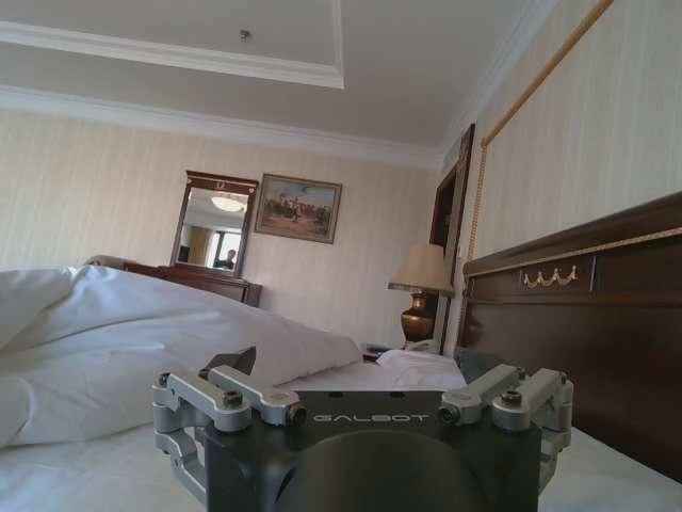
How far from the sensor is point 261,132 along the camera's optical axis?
4.157m

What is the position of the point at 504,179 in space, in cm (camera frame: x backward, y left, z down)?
(-206.5, -83.3, -39.4)

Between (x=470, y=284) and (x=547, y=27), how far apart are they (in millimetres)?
1217

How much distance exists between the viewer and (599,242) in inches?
41.30

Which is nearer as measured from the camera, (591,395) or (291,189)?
(591,395)

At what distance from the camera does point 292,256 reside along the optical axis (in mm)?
4041

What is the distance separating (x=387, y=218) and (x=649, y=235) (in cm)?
319.6

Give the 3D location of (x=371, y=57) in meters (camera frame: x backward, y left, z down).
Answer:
(-2.749, -0.229, -1.337)

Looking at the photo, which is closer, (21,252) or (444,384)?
(444,384)

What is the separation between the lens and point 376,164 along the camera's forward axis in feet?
13.437

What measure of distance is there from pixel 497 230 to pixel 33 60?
13.285 feet

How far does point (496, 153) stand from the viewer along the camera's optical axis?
2.283m

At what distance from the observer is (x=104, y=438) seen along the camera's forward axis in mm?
703

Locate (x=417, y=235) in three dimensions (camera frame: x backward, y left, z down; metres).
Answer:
(-4.016, -0.773, -0.229)

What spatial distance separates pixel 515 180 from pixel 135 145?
3.754 meters

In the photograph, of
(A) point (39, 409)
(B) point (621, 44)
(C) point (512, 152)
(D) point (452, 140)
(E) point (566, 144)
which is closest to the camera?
(A) point (39, 409)

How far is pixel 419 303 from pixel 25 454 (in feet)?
7.605

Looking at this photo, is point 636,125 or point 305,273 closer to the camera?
point 636,125

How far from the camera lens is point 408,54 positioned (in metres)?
2.660

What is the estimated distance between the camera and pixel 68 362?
2.451 feet

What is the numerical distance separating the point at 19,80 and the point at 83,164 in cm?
96.2

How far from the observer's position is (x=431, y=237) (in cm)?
389.3

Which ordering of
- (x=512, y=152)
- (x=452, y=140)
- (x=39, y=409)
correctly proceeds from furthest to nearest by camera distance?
(x=452, y=140) > (x=512, y=152) > (x=39, y=409)
